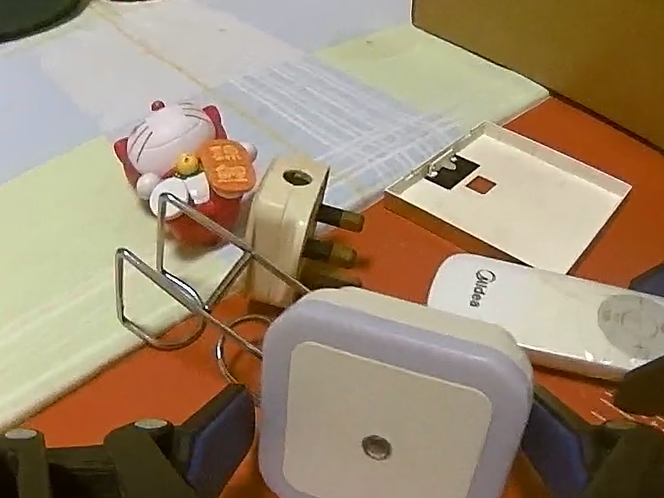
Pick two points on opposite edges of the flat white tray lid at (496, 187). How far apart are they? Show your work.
Real size ≈ 8.6 cm
Endpoints: (436, 160), (600, 234)
Size in the image = √((600 - 436)² + (234 - 160)²) = 180 px
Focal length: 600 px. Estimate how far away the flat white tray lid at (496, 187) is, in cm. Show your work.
Depth = focal length · real size / size in the image = 600 · 8.6 / 180 = 28.7 cm
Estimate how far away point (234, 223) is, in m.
0.23
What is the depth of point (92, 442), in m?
0.17
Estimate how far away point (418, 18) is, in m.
0.41
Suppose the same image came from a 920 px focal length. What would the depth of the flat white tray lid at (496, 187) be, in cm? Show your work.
Depth = focal length · real size / size in the image = 920 · 8.6 / 180 = 44.0 cm
